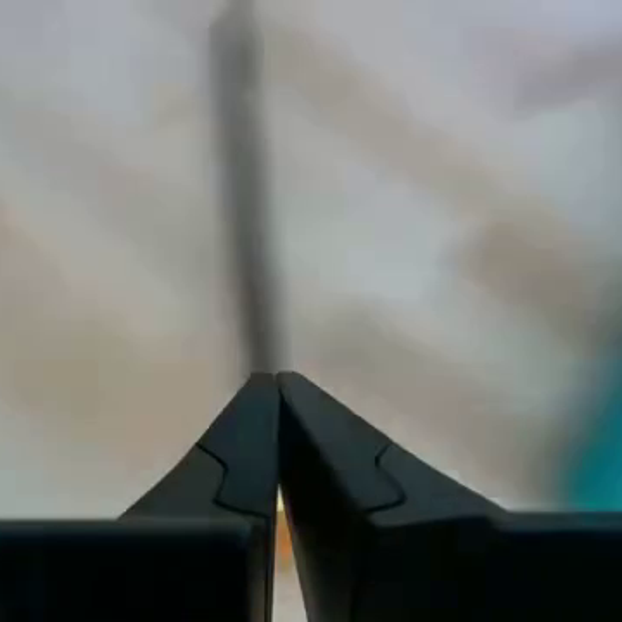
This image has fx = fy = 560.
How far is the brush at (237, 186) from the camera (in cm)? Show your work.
Real span: about 1.5 cm
Endpoints: (222, 188), (266, 184)
Span in pixels = sqrt((266 - 222)^2 + (188 - 184)^2) = 44 px
Distance = focal length * real span / span in pixels = 560 * 1.5 / 44 = 19.1 cm
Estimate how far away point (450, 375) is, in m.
0.19
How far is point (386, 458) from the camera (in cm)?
7.2
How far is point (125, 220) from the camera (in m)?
0.18
